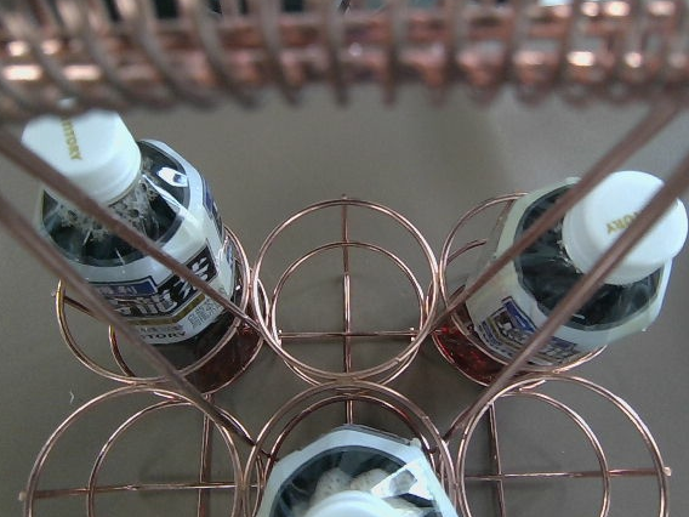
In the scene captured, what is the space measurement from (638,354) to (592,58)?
1.138ft

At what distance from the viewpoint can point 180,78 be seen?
6.2cm

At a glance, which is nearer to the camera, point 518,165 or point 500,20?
point 500,20

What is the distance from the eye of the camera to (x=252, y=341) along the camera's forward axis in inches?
13.19

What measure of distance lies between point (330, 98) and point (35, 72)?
14.84 inches

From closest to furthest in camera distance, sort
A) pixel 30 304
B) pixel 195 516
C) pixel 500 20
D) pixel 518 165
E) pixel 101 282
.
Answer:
1. pixel 500 20
2. pixel 101 282
3. pixel 195 516
4. pixel 30 304
5. pixel 518 165

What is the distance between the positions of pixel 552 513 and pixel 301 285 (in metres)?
0.207

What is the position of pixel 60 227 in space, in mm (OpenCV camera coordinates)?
(-97, -11, 195)

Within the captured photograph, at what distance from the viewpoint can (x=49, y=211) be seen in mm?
199

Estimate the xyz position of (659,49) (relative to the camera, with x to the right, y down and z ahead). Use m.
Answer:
(0.036, -0.024, 0.063)

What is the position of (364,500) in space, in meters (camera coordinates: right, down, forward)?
(0.005, 0.059, 0.138)

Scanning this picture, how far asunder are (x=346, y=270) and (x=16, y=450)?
22.9 centimetres

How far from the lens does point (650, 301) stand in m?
0.190

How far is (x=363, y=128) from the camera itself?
41.8 centimetres

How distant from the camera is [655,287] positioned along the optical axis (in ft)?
0.621

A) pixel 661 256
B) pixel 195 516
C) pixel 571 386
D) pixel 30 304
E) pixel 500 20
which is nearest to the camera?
pixel 500 20

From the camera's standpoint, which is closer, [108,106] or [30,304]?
[108,106]

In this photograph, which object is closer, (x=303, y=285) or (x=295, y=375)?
(x=295, y=375)

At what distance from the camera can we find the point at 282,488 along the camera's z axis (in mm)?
171

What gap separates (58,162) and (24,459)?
0.250 m

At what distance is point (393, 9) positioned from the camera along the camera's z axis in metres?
0.061

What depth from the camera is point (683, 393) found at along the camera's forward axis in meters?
0.349

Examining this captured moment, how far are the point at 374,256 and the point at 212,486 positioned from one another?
0.573 feet
